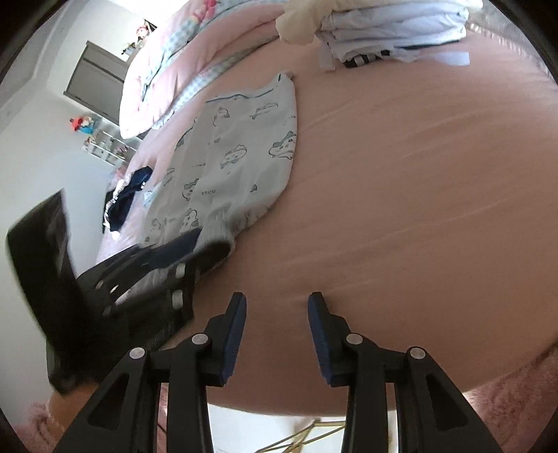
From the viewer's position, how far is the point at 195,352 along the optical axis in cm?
6.9

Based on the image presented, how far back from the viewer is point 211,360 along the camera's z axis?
7.1 cm

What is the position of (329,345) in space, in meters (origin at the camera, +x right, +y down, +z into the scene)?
(0.021, 0.043, 0.080)

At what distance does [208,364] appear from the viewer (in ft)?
0.22

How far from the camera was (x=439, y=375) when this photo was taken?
0.05m

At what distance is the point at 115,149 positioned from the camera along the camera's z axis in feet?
6.97

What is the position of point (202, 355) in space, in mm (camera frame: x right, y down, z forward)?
(-29, 44, 71)

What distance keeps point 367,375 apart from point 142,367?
81 millimetres

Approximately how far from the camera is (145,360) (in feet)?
0.20

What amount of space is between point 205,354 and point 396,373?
0.08 metres

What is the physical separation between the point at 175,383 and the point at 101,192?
2876 mm

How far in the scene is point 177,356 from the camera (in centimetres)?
6.5

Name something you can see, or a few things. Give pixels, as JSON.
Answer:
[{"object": "pink duvet", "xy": [167, 62]}, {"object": "dark navy garment", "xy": [128, 194]}]

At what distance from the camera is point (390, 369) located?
6.4 cm
